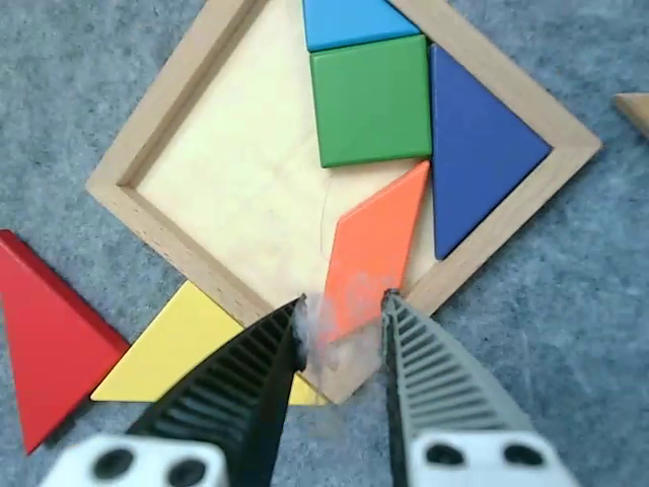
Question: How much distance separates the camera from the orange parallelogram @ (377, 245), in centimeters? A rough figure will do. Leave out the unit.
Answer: 15

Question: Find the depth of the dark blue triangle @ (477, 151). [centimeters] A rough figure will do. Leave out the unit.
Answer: 14

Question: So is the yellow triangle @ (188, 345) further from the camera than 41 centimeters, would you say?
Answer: No.

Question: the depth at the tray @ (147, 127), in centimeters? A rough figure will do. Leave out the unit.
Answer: 15

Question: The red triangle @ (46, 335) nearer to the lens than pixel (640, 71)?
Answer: No.

